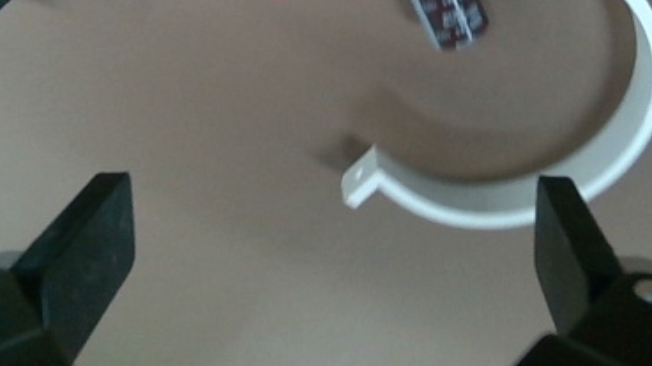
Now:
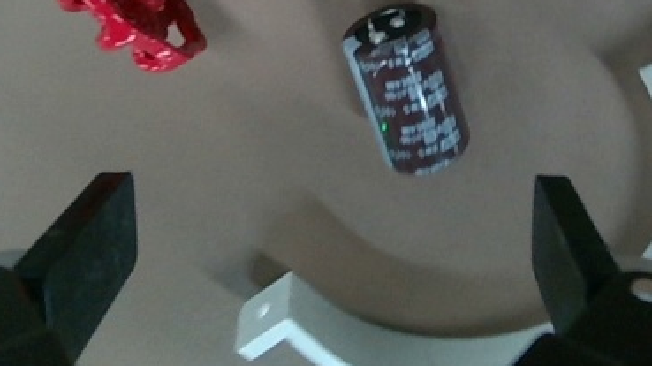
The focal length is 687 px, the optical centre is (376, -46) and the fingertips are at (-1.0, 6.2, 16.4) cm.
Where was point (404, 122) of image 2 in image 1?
[444, 12]
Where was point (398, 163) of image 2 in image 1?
[442, 42]
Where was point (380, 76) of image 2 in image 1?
out of view
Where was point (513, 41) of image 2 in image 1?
out of view
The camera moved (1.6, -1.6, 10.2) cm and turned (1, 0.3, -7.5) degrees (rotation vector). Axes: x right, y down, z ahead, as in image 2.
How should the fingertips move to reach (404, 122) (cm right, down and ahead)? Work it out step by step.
Match in image 1: (444, 12)
Lens distortion: small
Corrected for the turn = (444, 12) rotated by (-1, -0.3, 7.5) degrees = (432, 32)
Disparity in y = 32 - 122 = -90 px
Pixels from centre = 32 - (-46) = 78 px
Depth = (focal length * move down - pixels from centre * move ahead) / disparity = (687 * (-1.6) - 78 * 10.2) / (-90) = (-1099.2 - 795.6) / (-90) = -1894.8 / (-90) = 21.1 cm
Right of the camera = (x - centre x) * depth / focal length = (404 - 376) * 21.1 / 687 = 0.9 cm
Down from the camera = (y - centre y) * depth / focal length = (122 - (-46)) * 21.1 / 687 = 5.2 cm
Offset = (right, down, depth) - fingertips = (0.9, 5.2, 21.1) - (-1.0, 6.2, 16.4) = (1.9, -1.0, 4.7) cm
Between the fingers? no
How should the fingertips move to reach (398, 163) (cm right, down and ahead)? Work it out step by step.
Match in image 1: (442, 42)
Lens distortion: small
Corrected for the turn = (442, 42) rotated by (-1, -0.3, 7.5) degrees = (426, 62)
Disparity in y = 62 - 163 = -101 px
Pixels from centre = 62 - (-46) = 108 px
Depth = (focal length * move down - pixels from centre * move ahead) / disparity = (687 * (-1.6) - 108 * 10.2) / (-101) = (-1099.2 - 1101.6) / (-101) = -2200.8 / (-101) = 21.8 cm
Right of the camera = (x - centre x) * depth / focal length = (398 - 376) * 21.8 / 687 = 0.7 cm
Down from the camera = (y - centre y) * depth / focal length = (163 - (-46)) * 21.8 / 687 = 6.6 cm
Offset = (right, down, depth) - fingertips = (0.7, 6.6, 21.8) - (-1.0, 6.2, 16.4) = (1.7, 0.4, 5.4) cm
Between the fingers? no
